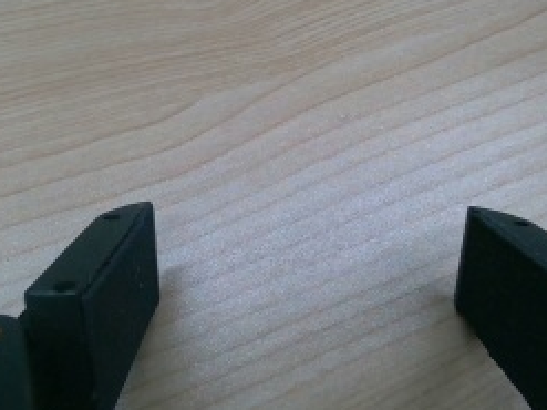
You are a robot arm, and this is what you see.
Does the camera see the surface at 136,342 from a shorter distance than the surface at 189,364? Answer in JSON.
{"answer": true}
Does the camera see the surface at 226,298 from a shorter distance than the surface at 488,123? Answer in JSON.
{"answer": true}
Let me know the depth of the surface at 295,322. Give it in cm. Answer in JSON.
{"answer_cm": 10.7}
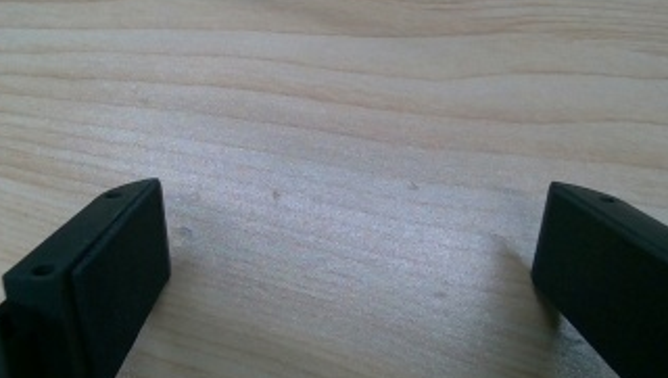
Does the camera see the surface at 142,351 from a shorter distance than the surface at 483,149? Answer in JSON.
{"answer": true}
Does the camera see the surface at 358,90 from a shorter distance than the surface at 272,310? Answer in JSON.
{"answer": false}
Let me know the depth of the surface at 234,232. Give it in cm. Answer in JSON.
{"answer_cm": 10.4}
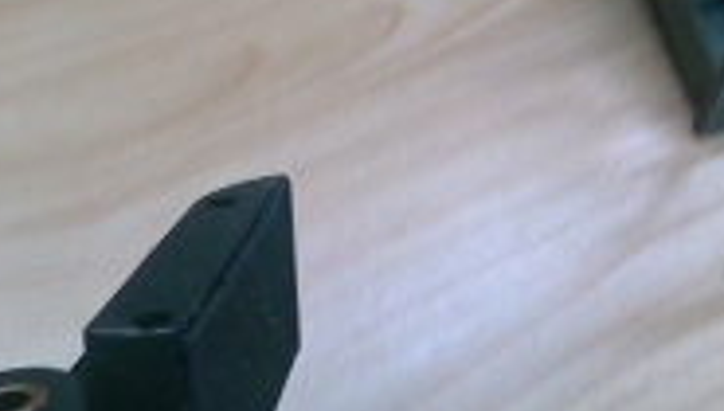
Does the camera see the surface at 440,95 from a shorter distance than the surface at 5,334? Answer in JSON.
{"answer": false}
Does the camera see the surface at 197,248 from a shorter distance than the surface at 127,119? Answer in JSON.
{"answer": true}
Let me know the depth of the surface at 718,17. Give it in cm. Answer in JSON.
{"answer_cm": 21.1}
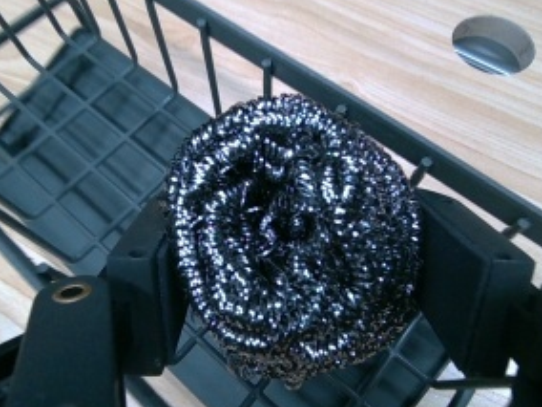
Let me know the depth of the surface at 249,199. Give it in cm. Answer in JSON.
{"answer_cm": 8.2}
